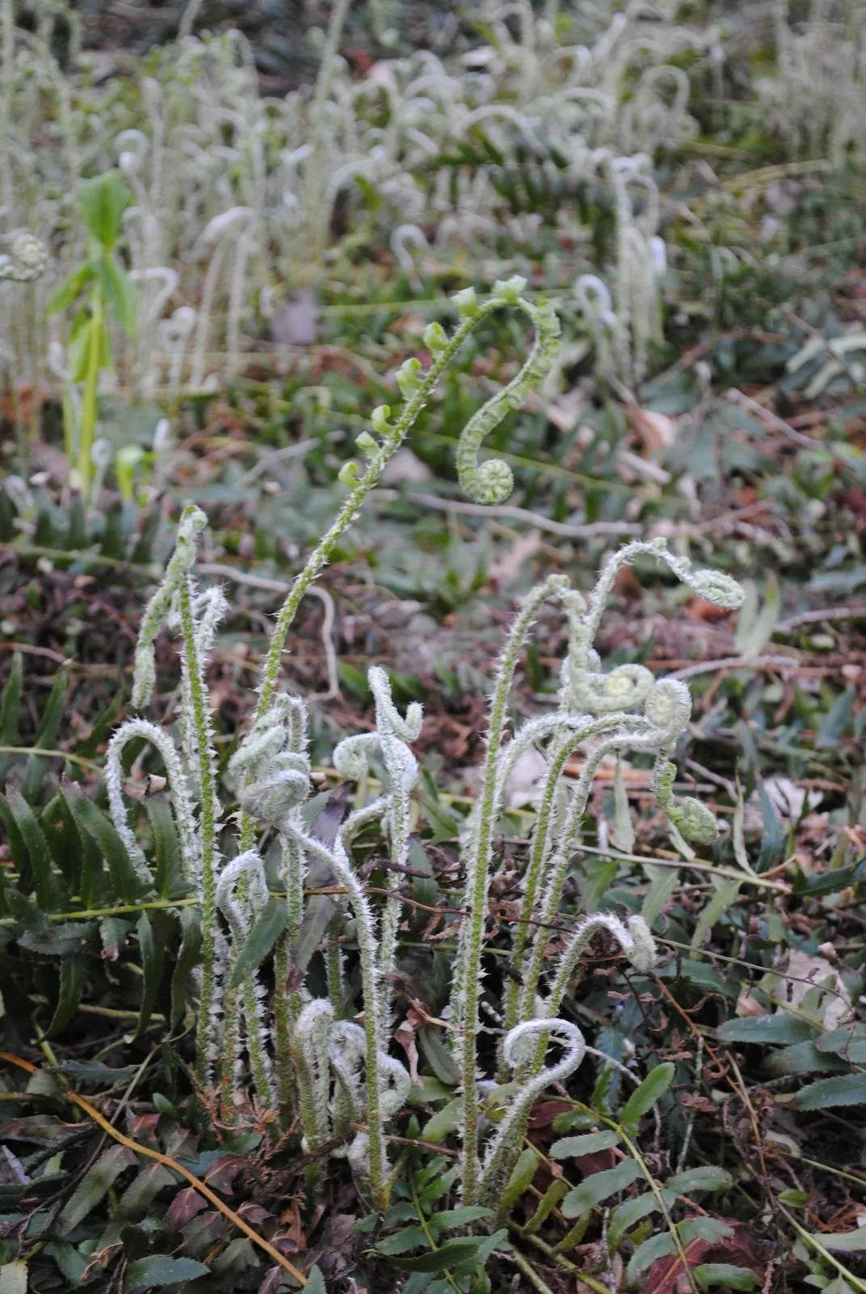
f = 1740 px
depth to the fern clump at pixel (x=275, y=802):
529 mm
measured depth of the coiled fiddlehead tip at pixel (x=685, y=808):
540 mm
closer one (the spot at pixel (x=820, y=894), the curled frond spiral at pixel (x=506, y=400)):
the curled frond spiral at pixel (x=506, y=400)
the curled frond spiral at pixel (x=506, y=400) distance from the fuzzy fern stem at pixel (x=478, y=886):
153 mm
